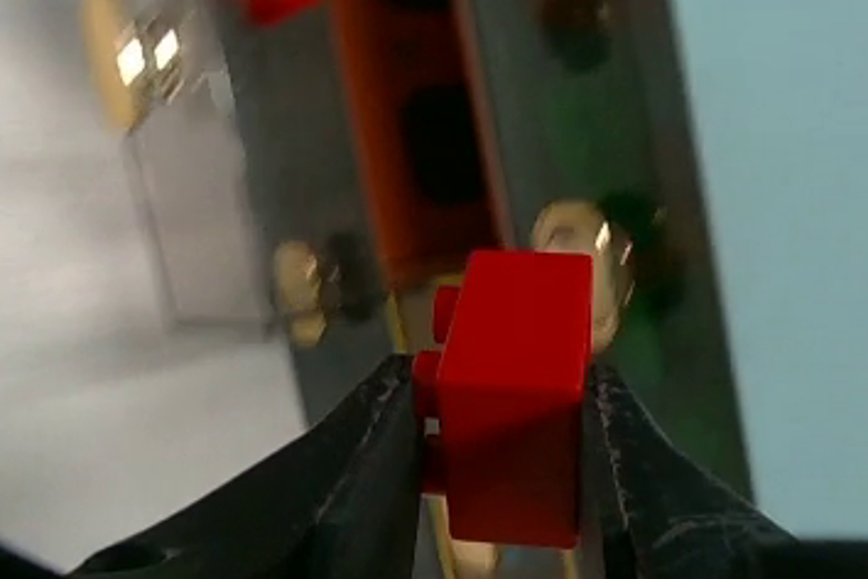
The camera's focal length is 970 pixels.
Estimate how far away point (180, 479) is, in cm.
38.6
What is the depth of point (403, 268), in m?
0.36
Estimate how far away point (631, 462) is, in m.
0.10
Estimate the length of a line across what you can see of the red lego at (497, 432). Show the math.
True span ≈ 4.4 cm
Endpoints: (490, 541), (510, 250)
Span in pixels = √((510 - 490)² + (541 - 250)²) = 292 px
